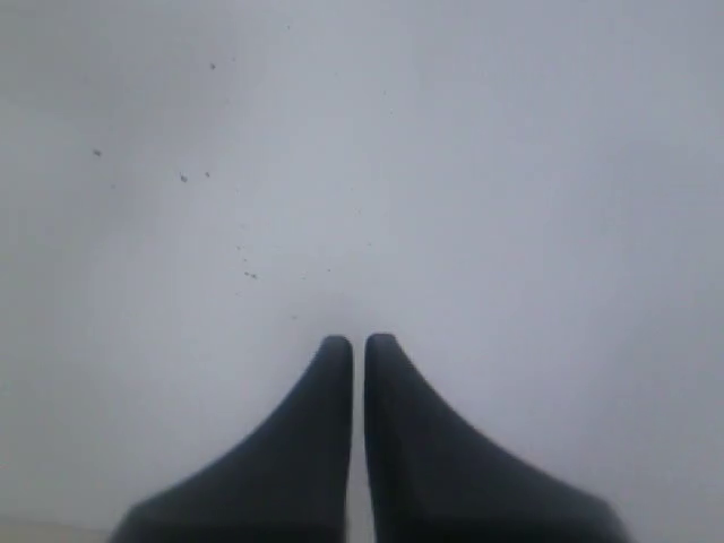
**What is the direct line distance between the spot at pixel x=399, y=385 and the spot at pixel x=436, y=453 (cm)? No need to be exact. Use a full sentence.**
distance from the spot at pixel x=399, y=385 to the spot at pixel x=436, y=453 is roughly 2 centimetres

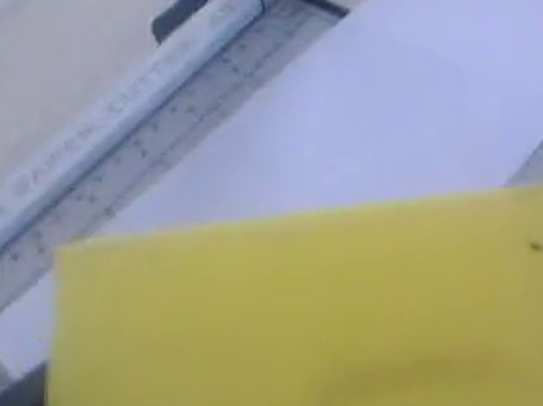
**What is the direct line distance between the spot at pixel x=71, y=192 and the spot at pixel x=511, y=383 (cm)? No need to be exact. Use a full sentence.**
distance from the spot at pixel x=71, y=192 to the spot at pixel x=511, y=383 is roughly 28 centimetres

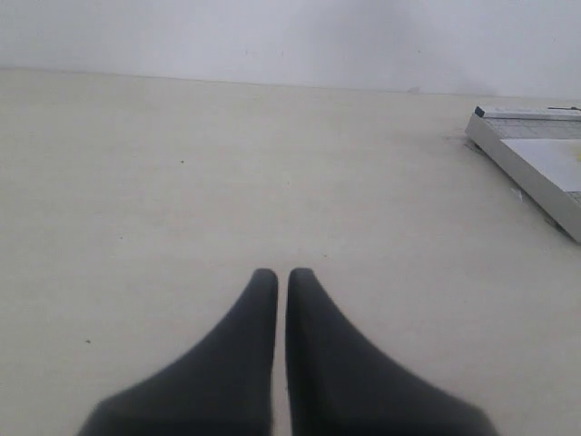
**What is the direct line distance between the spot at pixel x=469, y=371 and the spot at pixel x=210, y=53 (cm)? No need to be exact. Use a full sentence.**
distance from the spot at pixel x=469, y=371 to the spot at pixel x=210, y=53 is roughly 51 centimetres

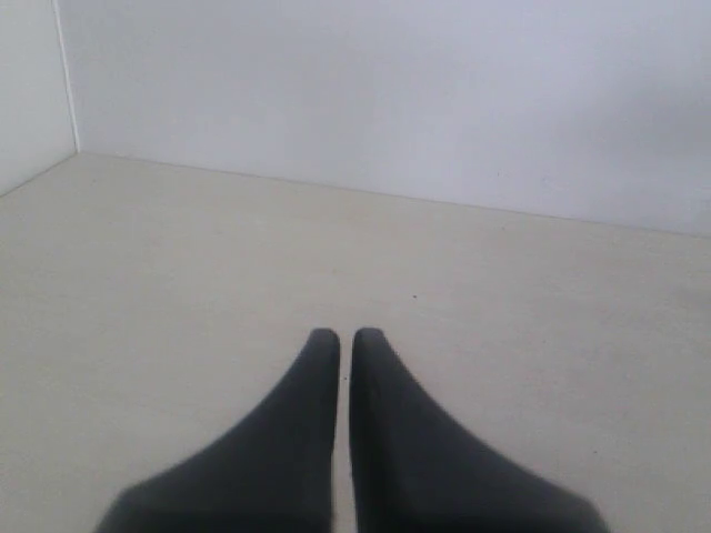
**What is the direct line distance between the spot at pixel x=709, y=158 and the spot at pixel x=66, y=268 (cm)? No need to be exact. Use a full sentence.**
distance from the spot at pixel x=709, y=158 to the spot at pixel x=66, y=268 is roughly 69 centimetres

